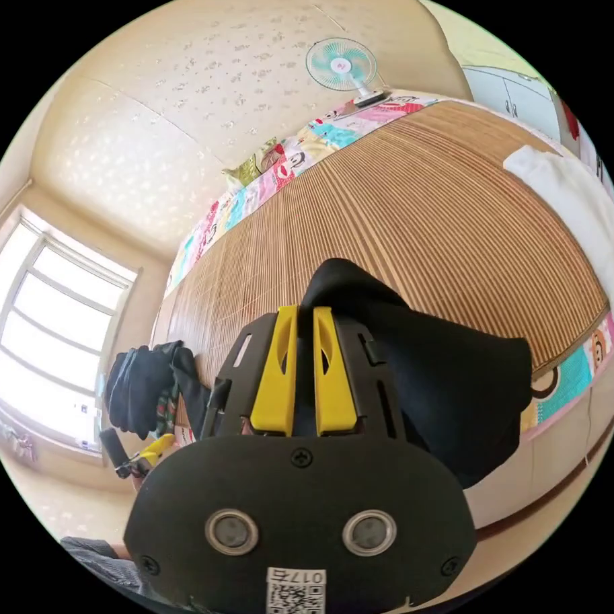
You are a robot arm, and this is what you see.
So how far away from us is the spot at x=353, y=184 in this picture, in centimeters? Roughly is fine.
The camera is separated from the spot at x=353, y=184 by 45 centimeters.
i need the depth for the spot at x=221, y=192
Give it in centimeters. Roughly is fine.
The distance from the camera to the spot at x=221, y=192 is 138 centimeters.
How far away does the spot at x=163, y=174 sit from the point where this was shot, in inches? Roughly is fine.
The z-distance from the camera to the spot at x=163, y=174 is 43 inches.
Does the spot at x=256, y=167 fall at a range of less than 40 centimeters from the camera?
Nope.
